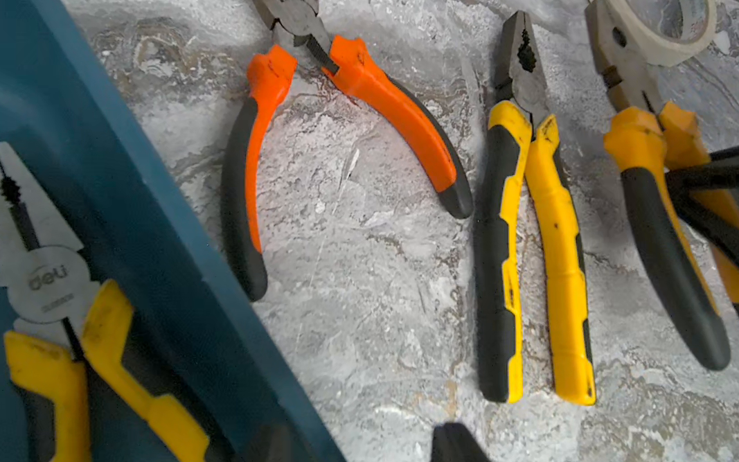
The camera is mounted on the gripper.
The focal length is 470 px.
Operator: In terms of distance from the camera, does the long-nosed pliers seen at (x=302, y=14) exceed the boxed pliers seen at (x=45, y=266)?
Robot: Yep.
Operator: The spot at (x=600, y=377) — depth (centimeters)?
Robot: 22.4 centimeters or so.
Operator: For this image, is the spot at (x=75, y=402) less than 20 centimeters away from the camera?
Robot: Yep.
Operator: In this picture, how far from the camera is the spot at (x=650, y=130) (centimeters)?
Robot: Roughly 21.8 centimeters.
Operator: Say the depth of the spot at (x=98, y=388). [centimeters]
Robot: I'd estimate 14.9 centimeters.
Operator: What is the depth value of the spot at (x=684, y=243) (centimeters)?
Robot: I'd estimate 20.5 centimeters.
